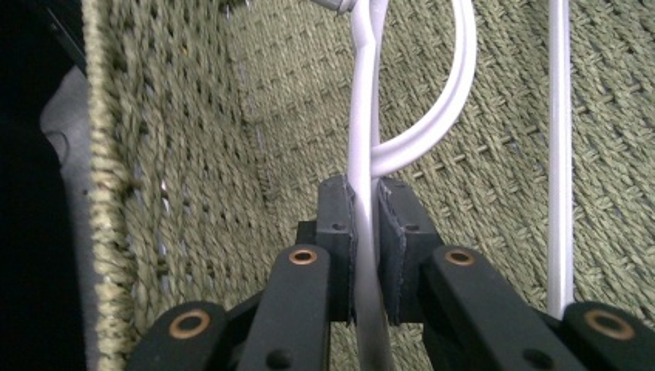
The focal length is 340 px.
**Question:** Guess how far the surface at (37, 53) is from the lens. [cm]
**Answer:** approximately 96 centimetres

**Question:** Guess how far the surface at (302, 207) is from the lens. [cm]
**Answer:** approximately 20 centimetres

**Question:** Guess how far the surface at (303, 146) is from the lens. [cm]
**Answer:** approximately 21 centimetres

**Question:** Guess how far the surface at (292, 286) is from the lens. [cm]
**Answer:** approximately 6 centimetres

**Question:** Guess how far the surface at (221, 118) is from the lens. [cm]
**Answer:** approximately 19 centimetres

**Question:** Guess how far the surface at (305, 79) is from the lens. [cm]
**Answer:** approximately 22 centimetres

